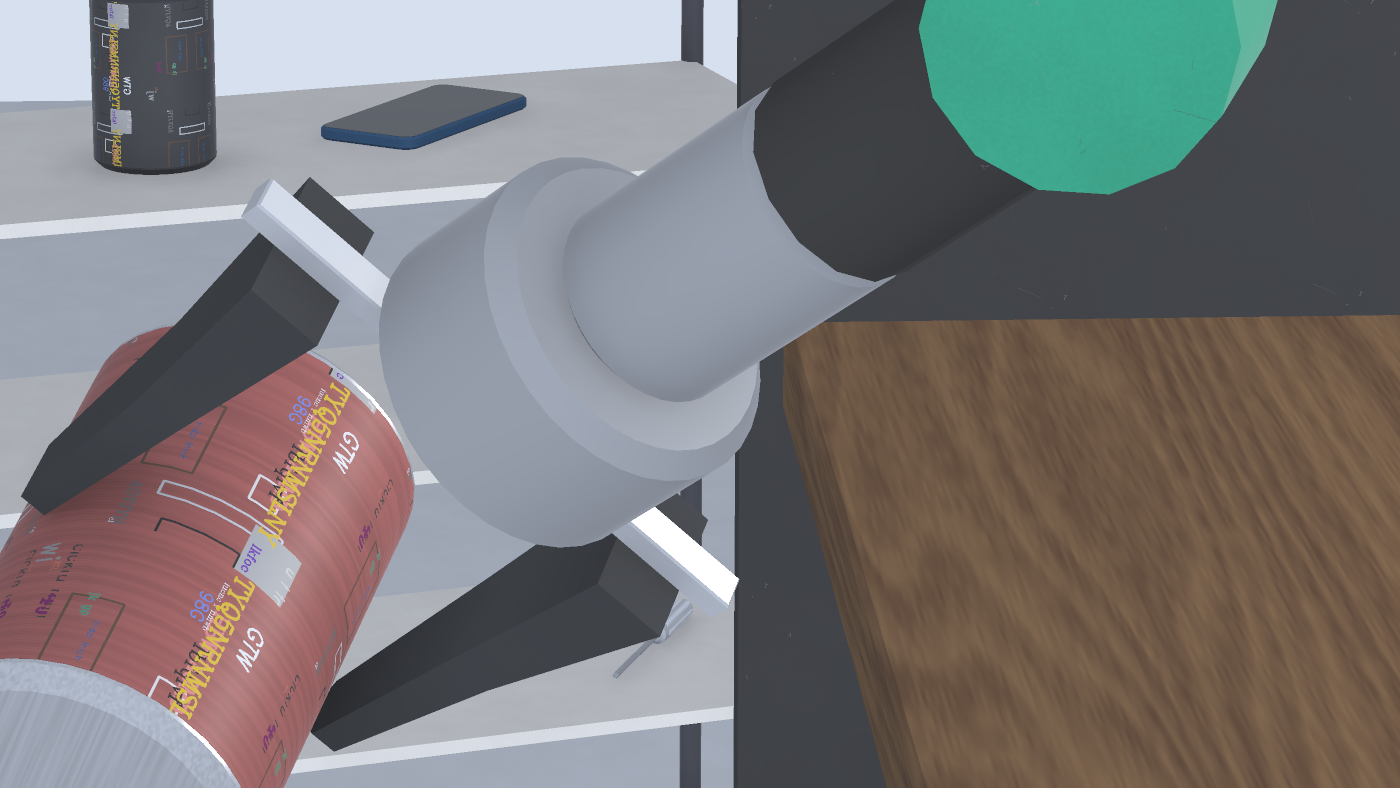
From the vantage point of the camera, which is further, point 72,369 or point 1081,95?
point 72,369

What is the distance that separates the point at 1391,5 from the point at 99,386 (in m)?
0.704

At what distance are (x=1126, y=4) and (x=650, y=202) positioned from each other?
0.121 meters

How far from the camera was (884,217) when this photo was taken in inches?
36.12

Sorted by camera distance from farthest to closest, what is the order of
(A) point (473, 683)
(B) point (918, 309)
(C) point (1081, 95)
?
(B) point (918, 309) → (A) point (473, 683) → (C) point (1081, 95)

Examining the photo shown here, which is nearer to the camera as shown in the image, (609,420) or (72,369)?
(609,420)

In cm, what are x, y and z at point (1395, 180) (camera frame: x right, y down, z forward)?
(23.0, -7.0, 170.9)

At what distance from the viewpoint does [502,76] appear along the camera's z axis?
3.367 meters

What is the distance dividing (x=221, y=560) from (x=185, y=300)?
386.9cm

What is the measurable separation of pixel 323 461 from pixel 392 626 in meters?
2.305

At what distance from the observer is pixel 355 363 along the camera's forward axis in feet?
10.969

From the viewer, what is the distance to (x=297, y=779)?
3.627 metres

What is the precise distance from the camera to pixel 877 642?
1.342 meters

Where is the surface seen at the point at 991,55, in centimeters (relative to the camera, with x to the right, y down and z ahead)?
(4.9, -5.7, 87.3)

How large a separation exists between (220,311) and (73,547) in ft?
0.250

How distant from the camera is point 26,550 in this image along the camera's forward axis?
1056mm

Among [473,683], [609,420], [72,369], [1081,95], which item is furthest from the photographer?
[72,369]

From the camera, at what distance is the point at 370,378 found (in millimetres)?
3309

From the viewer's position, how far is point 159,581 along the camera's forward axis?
3.414ft

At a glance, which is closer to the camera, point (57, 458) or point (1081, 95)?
point (1081, 95)

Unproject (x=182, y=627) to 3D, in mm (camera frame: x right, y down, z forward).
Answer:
(-104, 47, 1036)

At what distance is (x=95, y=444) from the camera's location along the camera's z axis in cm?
103.7
